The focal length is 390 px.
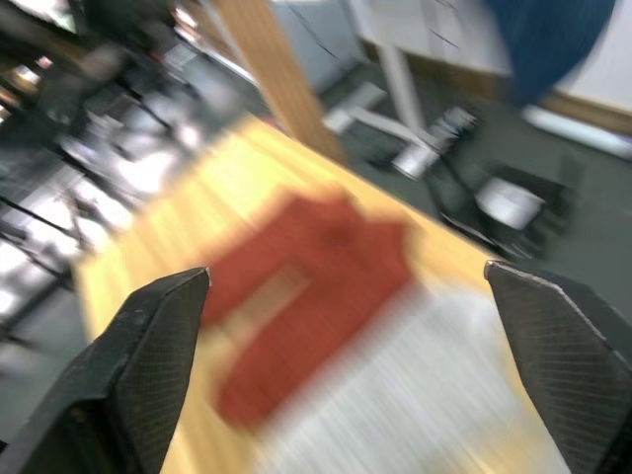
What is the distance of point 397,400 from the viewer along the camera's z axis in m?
0.232

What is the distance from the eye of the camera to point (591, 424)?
6.5 centimetres

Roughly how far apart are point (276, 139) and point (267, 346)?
268 millimetres

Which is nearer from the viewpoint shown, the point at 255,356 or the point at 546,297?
the point at 546,297

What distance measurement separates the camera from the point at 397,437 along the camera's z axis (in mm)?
219

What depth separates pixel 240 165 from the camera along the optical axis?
467mm

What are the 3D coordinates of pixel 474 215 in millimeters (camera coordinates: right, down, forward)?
(401, -44, 975)

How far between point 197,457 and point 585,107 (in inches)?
47.37

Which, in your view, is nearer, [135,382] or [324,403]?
[135,382]

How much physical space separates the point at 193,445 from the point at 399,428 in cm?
14.6

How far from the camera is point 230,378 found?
282 mm

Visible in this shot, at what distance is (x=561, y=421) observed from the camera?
0.073m

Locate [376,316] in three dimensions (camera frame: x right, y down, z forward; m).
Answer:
(0.043, 0.059, 0.272)

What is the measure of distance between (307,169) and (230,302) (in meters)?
0.159

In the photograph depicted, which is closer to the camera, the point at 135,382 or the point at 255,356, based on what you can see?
the point at 135,382

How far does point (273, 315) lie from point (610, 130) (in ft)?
3.674

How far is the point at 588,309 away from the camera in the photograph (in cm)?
6.9

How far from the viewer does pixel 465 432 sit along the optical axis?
208 millimetres

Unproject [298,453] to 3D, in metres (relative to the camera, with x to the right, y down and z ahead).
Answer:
(-0.011, 0.136, 0.236)

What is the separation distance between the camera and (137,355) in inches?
2.49

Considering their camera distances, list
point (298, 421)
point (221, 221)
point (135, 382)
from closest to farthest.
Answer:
point (135, 382) → point (298, 421) → point (221, 221)

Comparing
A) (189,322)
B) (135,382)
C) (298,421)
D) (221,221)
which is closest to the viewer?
(135,382)

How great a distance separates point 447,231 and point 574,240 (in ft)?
2.620
